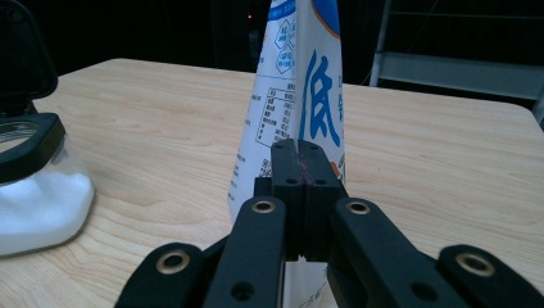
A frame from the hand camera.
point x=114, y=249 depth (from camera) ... 20.9 cm
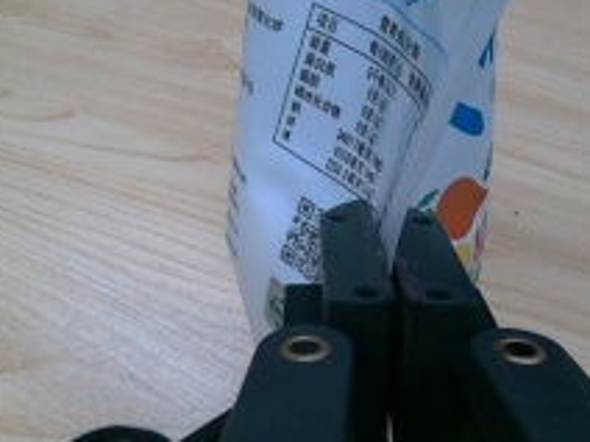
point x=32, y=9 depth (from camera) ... 31.7 cm
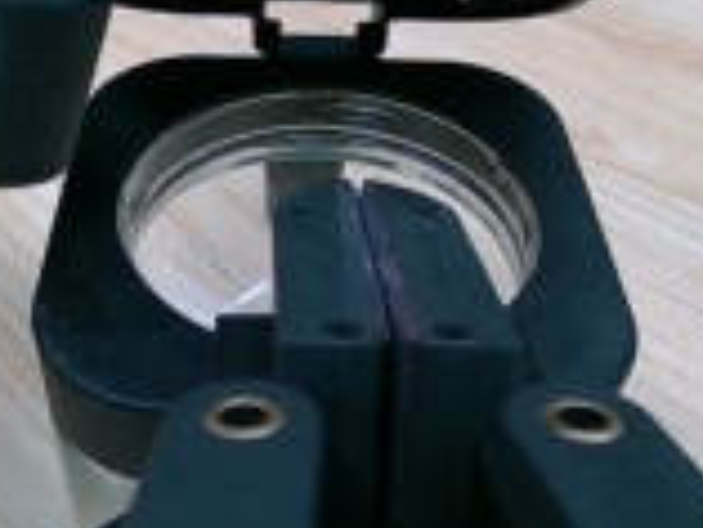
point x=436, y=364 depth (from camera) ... 7.7 cm
